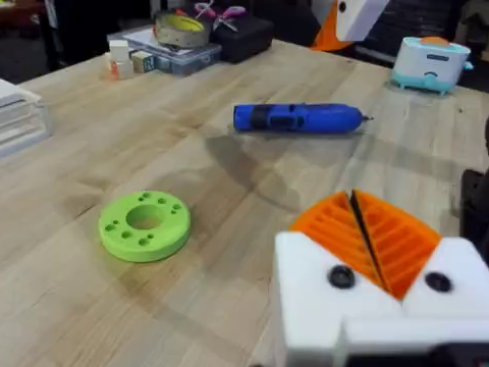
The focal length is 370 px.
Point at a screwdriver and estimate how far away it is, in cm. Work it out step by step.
Position in the image: (296, 118)
Endpoints: (233, 118), (370, 118)
Size in the image = 370 − 233 = 137 px
Real size ≈ 22.0 cm
Depth = focal length × real size ÷ size in the image = 370 × 22.0 ÷ 137 = 59.4 cm
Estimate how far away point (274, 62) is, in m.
0.823
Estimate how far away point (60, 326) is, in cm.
29.3
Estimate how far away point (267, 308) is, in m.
0.327
